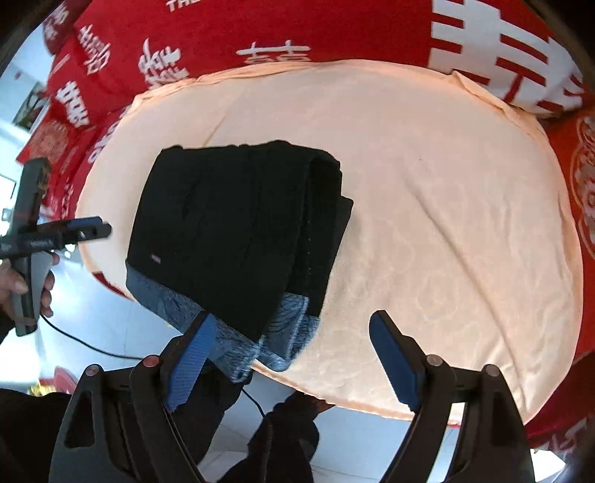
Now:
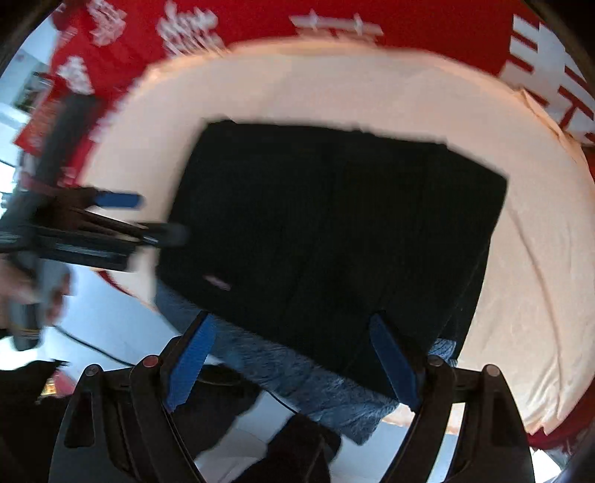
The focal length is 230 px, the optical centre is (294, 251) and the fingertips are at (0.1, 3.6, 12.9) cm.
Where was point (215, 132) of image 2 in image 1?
[165, 157]
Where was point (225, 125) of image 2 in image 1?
[174, 150]
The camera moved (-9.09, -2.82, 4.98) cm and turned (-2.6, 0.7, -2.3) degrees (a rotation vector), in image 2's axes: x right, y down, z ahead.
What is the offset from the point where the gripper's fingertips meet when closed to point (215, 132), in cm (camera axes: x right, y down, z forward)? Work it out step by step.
In image 1: (165, 157)
Lens distortion: too large to triangulate
Estimated depth ≈ 22.7 cm
Right of the camera ≈ -9.1 cm
Down from the camera ≈ -13.8 cm
Offset = (right, down, depth) − fingertips = (-9.1, -13.8, 22.7) − (0.1, 3.6, 12.9) = (-9.2, -17.4, 9.8) cm
Would the fingertips close on that exact spot? no
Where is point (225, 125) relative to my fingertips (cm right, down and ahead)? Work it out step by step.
In image 1: (174, 150)
Lens distortion: too large to triangulate
Estimated depth ≈ 22.4 cm
Right of the camera ≈ -7.8 cm
Down from the camera ≈ -14.4 cm
Offset = (right, down, depth) − fingertips = (-7.8, -14.4, 22.4) − (0.1, 3.6, 12.9) = (-7.9, -18.0, 9.5) cm
Would the fingertips close on that exact spot? no
